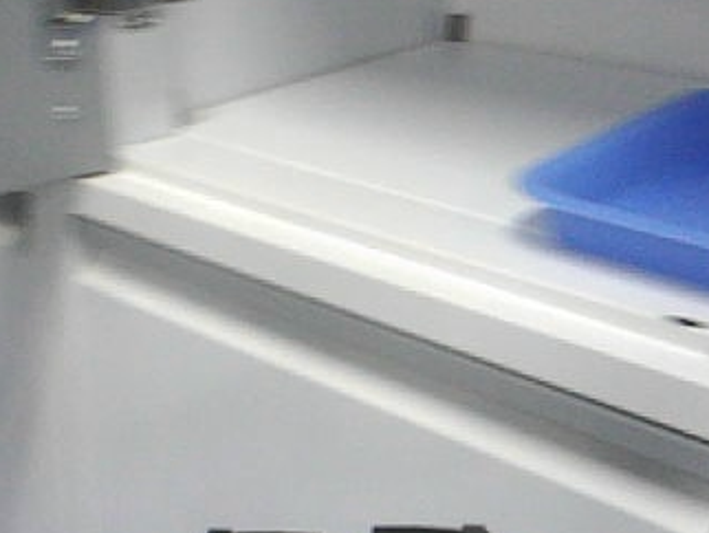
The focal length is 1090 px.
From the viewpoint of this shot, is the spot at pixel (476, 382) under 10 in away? no
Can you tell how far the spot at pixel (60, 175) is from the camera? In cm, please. Maybe 63.5 cm.
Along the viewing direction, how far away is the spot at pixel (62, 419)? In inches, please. Maybe 28.7 in.
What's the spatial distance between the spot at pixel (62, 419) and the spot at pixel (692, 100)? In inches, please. Somewhere around 17.9 in.
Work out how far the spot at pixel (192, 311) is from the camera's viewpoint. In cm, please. 61.5 cm, roughly.
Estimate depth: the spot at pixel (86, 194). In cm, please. Maybe 64.0 cm.
